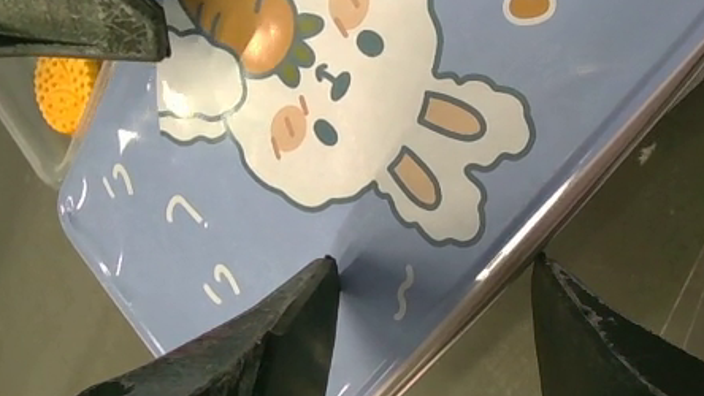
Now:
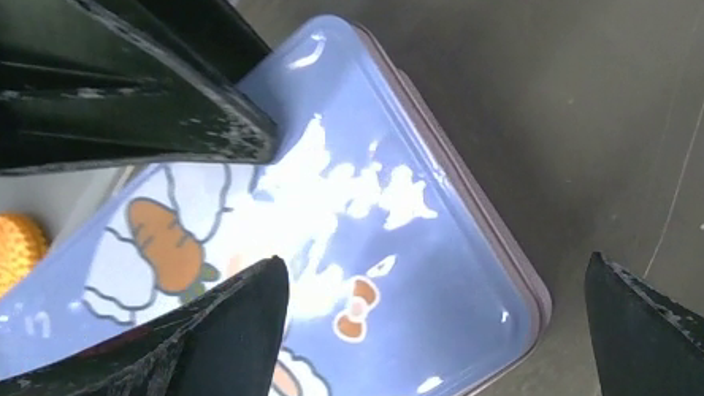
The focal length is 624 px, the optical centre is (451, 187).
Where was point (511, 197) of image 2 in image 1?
out of view
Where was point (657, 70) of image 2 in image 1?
out of view
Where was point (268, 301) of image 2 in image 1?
on the gripper
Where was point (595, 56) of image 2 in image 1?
out of view
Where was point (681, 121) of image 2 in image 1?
out of view
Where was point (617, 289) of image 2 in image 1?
on the gripper
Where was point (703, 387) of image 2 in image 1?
on the gripper
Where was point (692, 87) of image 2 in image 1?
out of view
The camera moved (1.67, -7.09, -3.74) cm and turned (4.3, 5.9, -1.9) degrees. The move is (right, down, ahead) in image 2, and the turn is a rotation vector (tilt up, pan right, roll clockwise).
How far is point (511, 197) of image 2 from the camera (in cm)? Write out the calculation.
Same point in image 1: out of view, so can't triangulate
Estimated depth ≈ 21.4 cm
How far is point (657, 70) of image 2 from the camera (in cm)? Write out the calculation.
Same point in image 1: out of view, so can't triangulate
Estimated depth ≈ 19.6 cm
